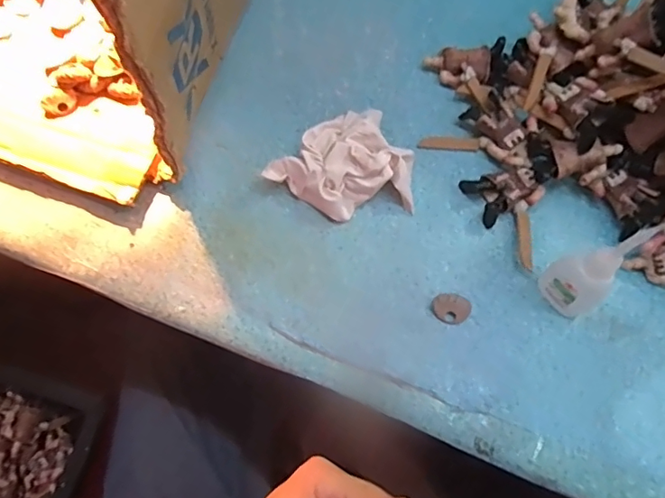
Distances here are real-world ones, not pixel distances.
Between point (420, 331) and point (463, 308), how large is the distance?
1.24 inches

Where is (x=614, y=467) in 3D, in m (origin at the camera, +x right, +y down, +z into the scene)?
(0.171, 0.133, 0.317)

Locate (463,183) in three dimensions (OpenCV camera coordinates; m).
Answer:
(0.094, -0.047, 0.371)

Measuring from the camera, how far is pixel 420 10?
0.424 metres

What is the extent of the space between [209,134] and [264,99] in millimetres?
50

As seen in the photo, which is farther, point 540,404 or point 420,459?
point 420,459

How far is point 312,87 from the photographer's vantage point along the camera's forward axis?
1.288 ft

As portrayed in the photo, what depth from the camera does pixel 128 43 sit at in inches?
8.56

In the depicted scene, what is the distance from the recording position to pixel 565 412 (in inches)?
12.88

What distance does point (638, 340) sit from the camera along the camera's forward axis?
34.3 cm

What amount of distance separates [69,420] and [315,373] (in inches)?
15.34

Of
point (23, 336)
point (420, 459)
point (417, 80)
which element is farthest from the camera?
point (23, 336)

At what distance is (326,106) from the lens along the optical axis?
15.29 inches

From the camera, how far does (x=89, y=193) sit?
0.339m

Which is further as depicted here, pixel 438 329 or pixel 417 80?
pixel 417 80

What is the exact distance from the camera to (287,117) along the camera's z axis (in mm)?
382

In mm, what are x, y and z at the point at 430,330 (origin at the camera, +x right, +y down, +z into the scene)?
(64, 54, 338)

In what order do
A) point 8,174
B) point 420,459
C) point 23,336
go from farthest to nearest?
1. point 23,336
2. point 420,459
3. point 8,174

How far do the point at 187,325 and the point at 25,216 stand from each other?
0.209m

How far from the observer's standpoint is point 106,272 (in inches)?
13.01

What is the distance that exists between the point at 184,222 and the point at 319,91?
0.145m

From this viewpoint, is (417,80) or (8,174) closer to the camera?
(8,174)

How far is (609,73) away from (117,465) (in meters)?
0.547
